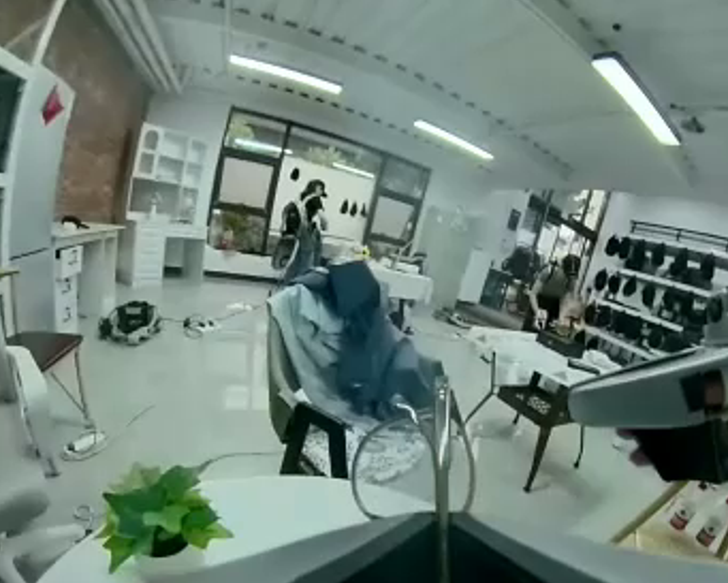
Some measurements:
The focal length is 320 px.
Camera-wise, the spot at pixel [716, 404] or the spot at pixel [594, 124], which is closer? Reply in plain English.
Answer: The spot at pixel [716, 404] is closer.
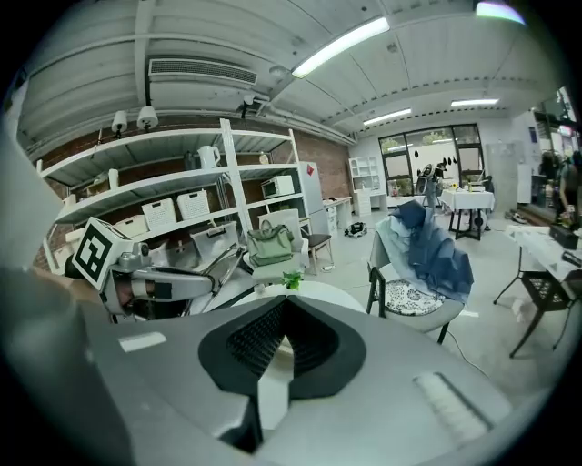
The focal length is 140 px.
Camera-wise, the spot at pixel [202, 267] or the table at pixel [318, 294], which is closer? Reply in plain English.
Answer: The table at pixel [318, 294] is closer.
